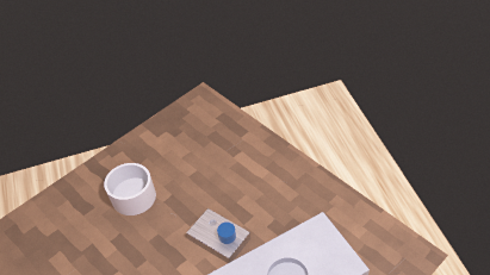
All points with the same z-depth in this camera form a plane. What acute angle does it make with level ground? Roughly 41 degrees
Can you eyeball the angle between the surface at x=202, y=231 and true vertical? Roughly 90 degrees
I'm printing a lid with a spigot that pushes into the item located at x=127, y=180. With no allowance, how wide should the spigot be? Roughly 4.8 cm
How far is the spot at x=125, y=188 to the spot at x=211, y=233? Roughly 13.2 cm
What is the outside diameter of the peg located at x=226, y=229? Roughly 2.0 cm
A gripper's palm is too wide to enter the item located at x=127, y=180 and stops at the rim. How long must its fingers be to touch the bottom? Roughly 2.6 cm
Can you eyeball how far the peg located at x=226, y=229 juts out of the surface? Roughly 1.5 cm
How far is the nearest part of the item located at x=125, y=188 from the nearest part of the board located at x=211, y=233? Roughly 6.7 cm
